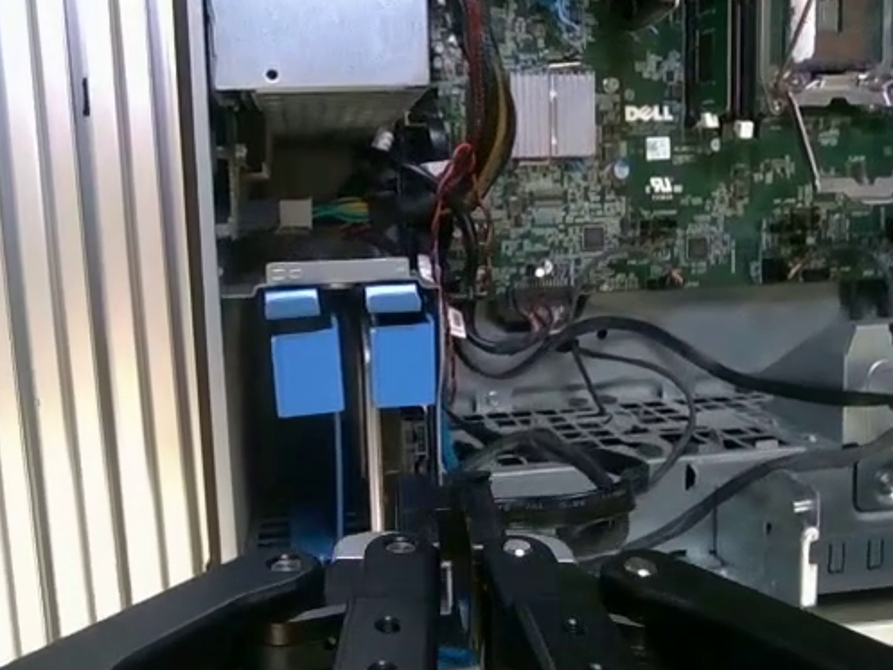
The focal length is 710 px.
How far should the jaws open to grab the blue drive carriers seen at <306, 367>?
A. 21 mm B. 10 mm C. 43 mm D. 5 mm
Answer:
A.
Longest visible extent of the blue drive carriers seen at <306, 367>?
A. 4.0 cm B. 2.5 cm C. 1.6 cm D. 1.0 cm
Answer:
A.
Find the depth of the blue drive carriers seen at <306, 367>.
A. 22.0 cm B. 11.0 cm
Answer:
A.
